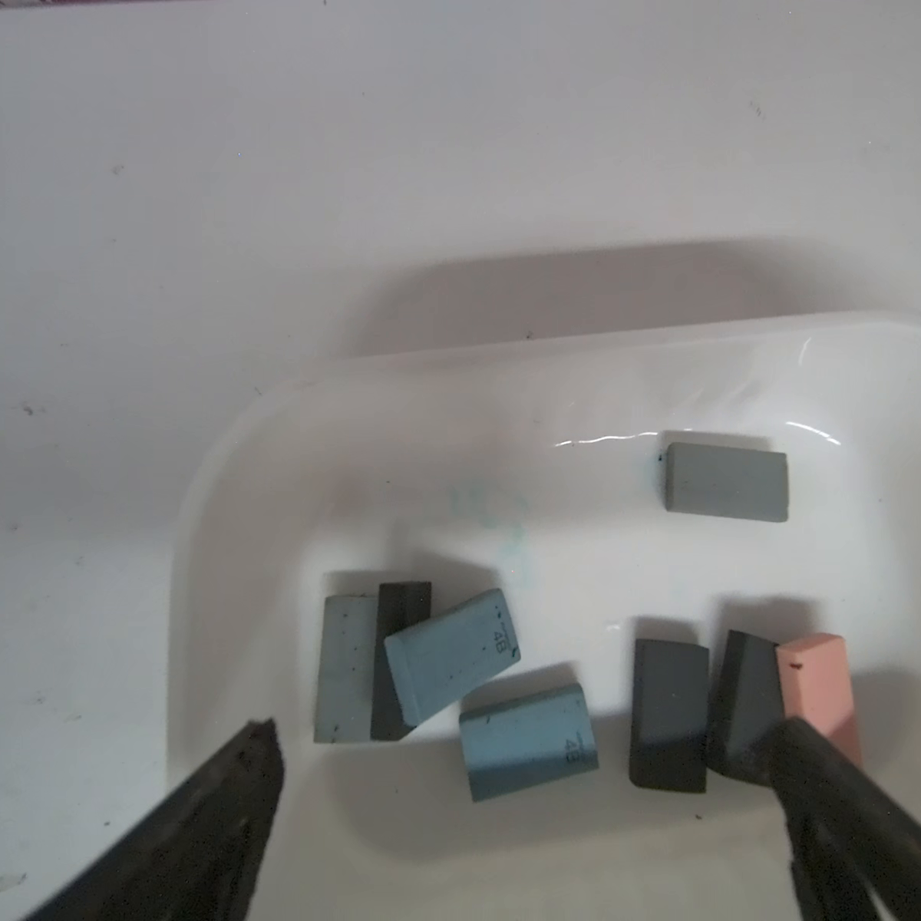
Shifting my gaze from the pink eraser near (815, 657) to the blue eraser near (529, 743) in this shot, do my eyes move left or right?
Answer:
left
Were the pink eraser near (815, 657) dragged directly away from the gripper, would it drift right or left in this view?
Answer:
right
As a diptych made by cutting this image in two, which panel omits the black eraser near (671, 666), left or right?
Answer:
left
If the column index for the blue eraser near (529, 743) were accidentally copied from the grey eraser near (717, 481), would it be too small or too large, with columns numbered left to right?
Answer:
too large
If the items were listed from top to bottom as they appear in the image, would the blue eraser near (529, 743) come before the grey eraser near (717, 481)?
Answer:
no
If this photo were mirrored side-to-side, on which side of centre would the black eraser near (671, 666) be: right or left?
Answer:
left
